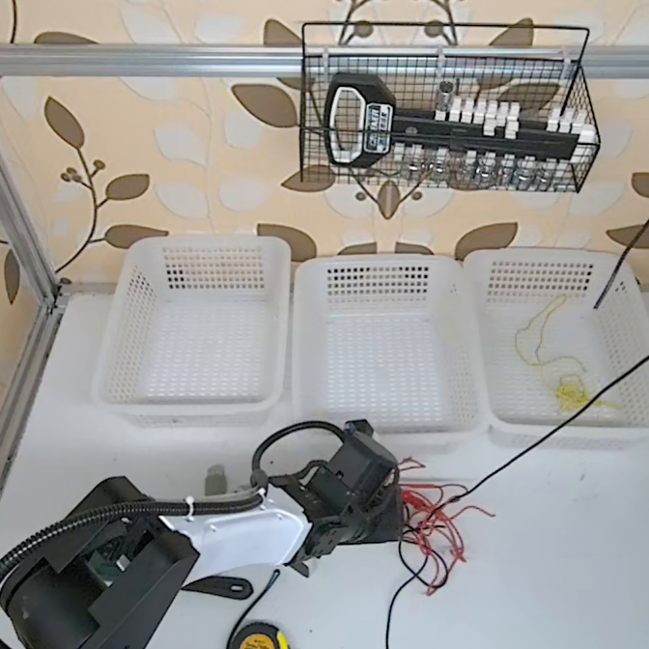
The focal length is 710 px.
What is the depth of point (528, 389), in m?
1.083
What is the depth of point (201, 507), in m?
0.559
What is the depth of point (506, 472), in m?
0.762
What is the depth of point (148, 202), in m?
1.124
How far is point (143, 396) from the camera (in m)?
1.079
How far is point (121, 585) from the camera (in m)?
0.477
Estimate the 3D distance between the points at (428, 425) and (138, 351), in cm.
46.0
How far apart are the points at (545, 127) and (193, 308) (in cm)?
64.0
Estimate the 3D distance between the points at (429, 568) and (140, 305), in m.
0.607
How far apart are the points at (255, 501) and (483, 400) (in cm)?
43.8
